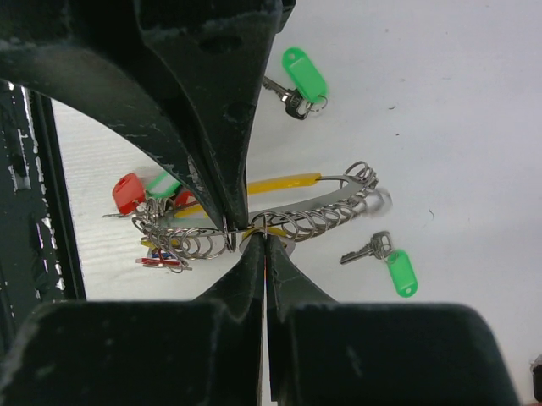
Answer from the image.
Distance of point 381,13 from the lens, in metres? Roughly 0.275 metres.
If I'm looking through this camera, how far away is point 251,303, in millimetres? Roughly 75 millimetres.
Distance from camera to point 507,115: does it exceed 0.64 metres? Nope.
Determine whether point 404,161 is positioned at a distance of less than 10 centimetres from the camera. Nope.
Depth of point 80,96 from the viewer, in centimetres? Roughly 6.8 centimetres.
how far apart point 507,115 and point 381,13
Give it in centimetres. Roughly 15.5 centimetres.
